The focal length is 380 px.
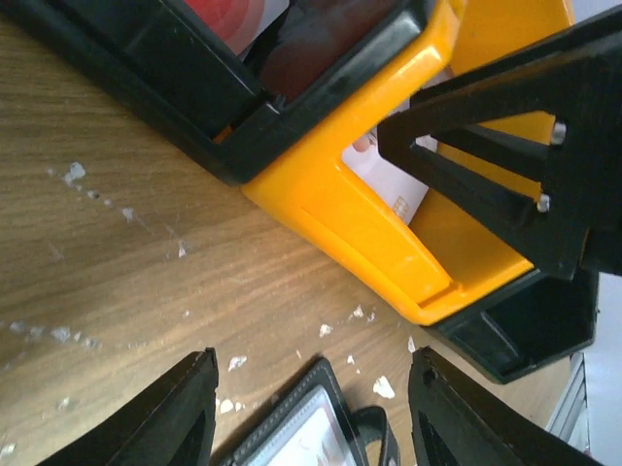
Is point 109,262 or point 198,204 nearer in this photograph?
point 109,262

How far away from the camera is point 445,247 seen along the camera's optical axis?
185 millimetres

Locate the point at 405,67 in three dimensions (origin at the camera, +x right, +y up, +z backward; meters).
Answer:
(0.024, 0.042, -0.094)

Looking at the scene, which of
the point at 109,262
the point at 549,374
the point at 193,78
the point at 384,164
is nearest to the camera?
the point at 193,78

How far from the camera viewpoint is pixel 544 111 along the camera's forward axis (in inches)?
3.85

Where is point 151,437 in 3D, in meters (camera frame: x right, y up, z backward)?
(-0.026, -0.032, -0.061)

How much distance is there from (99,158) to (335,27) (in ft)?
0.255

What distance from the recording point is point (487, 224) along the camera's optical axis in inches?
5.06

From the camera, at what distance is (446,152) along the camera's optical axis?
0.214 m

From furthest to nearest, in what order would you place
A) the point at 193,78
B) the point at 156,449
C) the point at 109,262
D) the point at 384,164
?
1. the point at 384,164
2. the point at 109,262
3. the point at 193,78
4. the point at 156,449

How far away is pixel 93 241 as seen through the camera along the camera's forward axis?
111 mm

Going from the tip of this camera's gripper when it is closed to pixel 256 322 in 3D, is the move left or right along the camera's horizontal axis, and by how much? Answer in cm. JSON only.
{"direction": "left", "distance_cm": 2.2}

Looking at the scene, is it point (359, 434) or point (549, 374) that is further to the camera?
point (549, 374)

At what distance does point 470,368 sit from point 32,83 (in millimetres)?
314

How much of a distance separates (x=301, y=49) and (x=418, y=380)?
96 mm

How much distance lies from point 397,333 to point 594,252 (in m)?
0.125

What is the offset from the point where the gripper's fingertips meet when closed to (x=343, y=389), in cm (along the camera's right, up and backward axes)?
(1.6, -4.2, -9.4)

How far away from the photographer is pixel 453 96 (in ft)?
0.384

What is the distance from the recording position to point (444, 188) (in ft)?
0.446

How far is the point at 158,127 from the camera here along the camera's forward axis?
0.099 m

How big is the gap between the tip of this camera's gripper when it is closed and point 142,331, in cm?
6.0

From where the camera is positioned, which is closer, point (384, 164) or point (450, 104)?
point (450, 104)

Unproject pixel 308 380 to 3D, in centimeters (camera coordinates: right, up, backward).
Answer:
(0.0, -6.3, -16.7)

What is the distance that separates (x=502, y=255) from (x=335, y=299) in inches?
3.05

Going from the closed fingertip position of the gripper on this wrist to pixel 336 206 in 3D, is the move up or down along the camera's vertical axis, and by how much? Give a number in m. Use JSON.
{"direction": "up", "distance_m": 0.044}

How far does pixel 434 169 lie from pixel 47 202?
0.400 feet

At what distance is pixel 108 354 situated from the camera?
0.114 metres
